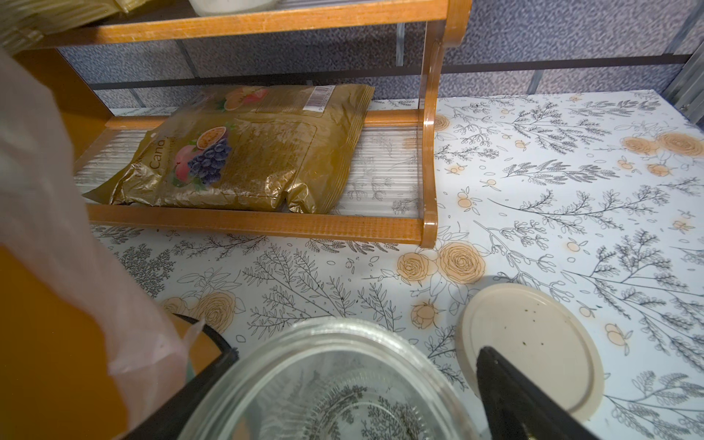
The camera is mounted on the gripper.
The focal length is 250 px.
### Straight-line distance, point column 316, row 14 to the desk at pixel column 571, row 172?
1: 29 centimeters
2: 17 centimeters
3: 11 centimeters
4: 6 centimeters
1: 29 centimeters

### Find the distance between the desk at pixel column 571, row 172 and the camera.
1: 17 centimeters
2: 26 centimeters
2: 26 centimeters

### Is point column 630, row 55 or is point column 602, row 368 the farther one from the camera?
1: point column 602, row 368
2: point column 630, row 55
2: point column 630, row 55

### What's the depth to point column 615, row 281?
1: 19 centimeters
2: 13 centimeters
1: 19 centimeters

### Looking at this photo, what's the depth of point column 547, row 405?
1: 2 centimeters
2: 7 centimeters
3: 1 centimeter
4: 4 centimeters
2: 7 centimeters

### distance camera point column 316, row 14
1: 14 centimeters
2: 26 centimeters
1: 14 centimeters

